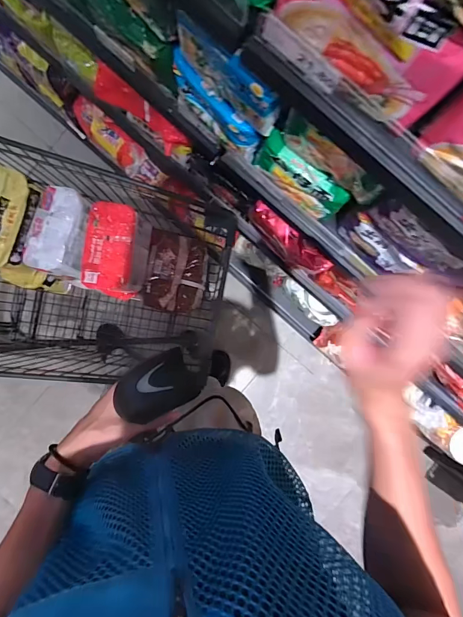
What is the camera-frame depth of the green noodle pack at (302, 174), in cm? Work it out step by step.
Edge pixels: (262, 144), (338, 212)
Physical size across the line of sight: about 16.8 cm
Apparent size = sqrt((338 - 262)^2 + (212 - 144)^2) = 102 px
Focal length: about 370 px
Depth = focal length * physical size / apparent size = 370 * 16.8 / 102 = 60.9 cm
